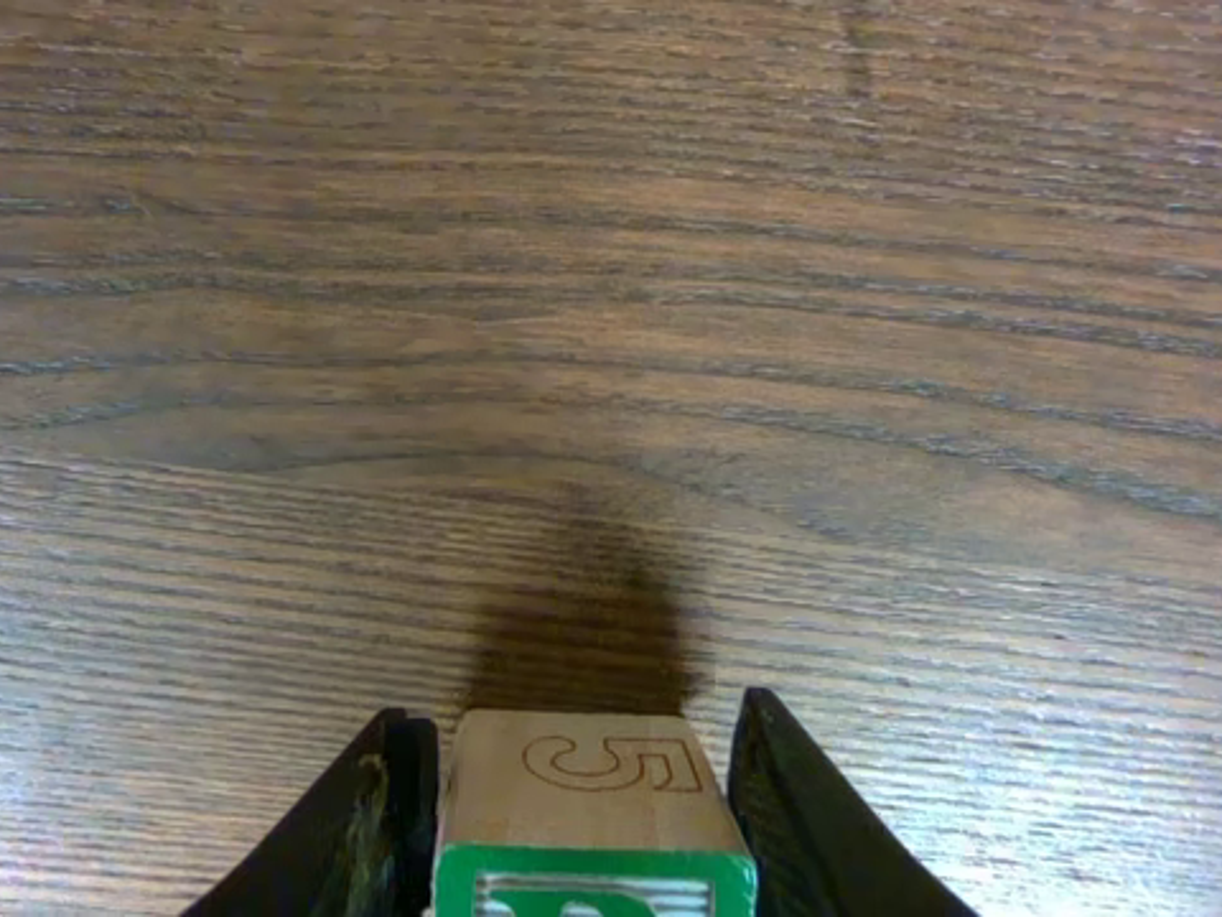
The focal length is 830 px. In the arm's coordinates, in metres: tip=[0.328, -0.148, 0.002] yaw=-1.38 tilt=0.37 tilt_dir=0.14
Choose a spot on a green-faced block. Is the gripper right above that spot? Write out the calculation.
Green-faced block: pixel (589, 816)
Going straight down, the gripper lands at: (545, 754)
Gap right in the picture ≈ 0.004 m
Gap up in the picture ≈ 0.000 m
Picture right, in the arm's axes = (cos(yaw), sin(yaw)) = (cos(-1.38), sin(-1.38)) = (0.190, -0.982)
Picture up, in the arm's axes = (-sin(yaw), cos(yaw)) = (0.982, 0.190)
Move = gap right * picture right + gap up * picture up = 0.004 * (0.190, -0.982) + 0.000 * (0.982, 0.190) = (0.001, -0.004) m
New position = tip + move = (0.328, -0.148) + (0.001, -0.004) = (0.329, -0.152) m
Length of the move = sqrt(0.001^2 + (-0.004)^2) = 0.004 m
Lined up (within 0.02 m)? 0.004 < 0.02, so yes
